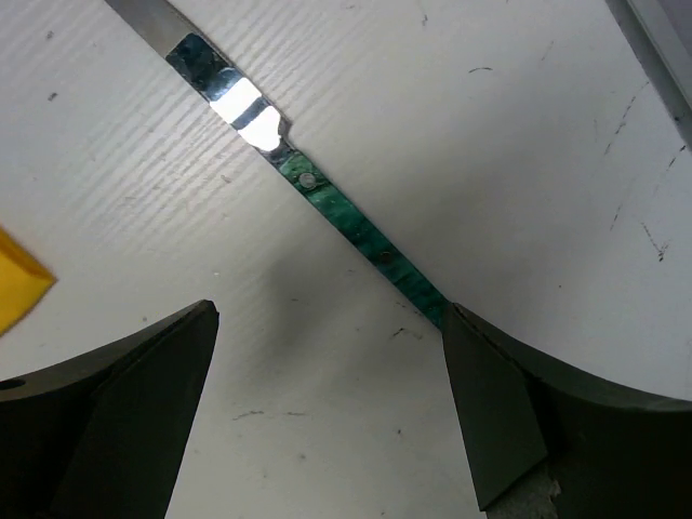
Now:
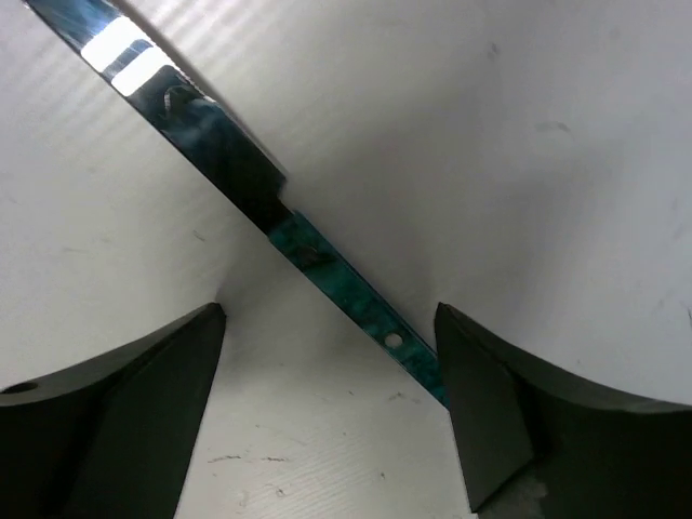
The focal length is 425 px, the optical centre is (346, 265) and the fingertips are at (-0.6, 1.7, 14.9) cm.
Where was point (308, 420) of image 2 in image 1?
[322, 361]
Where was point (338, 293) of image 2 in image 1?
[334, 215]
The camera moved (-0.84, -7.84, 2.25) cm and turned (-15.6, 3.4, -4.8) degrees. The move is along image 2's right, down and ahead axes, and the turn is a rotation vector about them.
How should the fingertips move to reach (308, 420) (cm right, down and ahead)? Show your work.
Same point in image 1: (322, 361)
Lens distortion: small
With the camera's turn undone = (322, 361) rotated by (15.6, -3.4, 4.8) degrees = (294, 241)
Parallax in y = 241 - 420 = -179 px
Pixels from centre = 241 - 265 = -24 px
Depth = (focal length * move down - pixels from centre * move ahead) / parallax = (425 * (-7.84) - (-24) * 2.25) / (-179) = (-3332 - (-54)) / (-179) = -3278 / (-179) = 18.3 cm
Right of the camera = (x - centre x) * depth / focal length = (308 - 346) * 18.3 / 425 = -1.6 cm
Down from the camera = (y - centre y) * depth / focal length = (420 - 265) * 18.3 / 425 = 6.7 cm
Offset = (right, down, depth) - fingertips = (-1.6, 6.7, 18.3) - (-0.6, 1.7, 14.9) = (-1.0, 5.0, 3.4) cm
Between the fingers? no
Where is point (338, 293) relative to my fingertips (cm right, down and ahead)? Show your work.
Same point in image 1: (334, 215)
Lens distortion: small
With the camera's turn undone = (334, 215) rotated by (15.6, -3.4, 4.8) degrees = (316, 88)
Parallax in y = 88 - 293 = -205 px
Pixels from centre = 88 - 265 = -177 px
Depth = (focal length * move down - pixels from centre * move ahead) / parallax = (425 * (-7.84) - (-177) * 2.25) / (-205) = (-3332 - (-398.25)) / (-205) = -2933.75 / (-205) = 14.3 cm
Right of the camera = (x - centre x) * depth / focal length = (338 - 346) * 14.3 / 425 = -0.3 cm
Down from the camera = (y - centre y) * depth / focal length = (293 - 265) * 14.3 / 425 = 0.9 cm
Offset = (right, down, depth) - fingertips = (-0.3, 0.9, 14.3) - (-0.6, 1.7, 14.9) = (0.3, -0.8, -0.6) cm
Between the fingers? yes
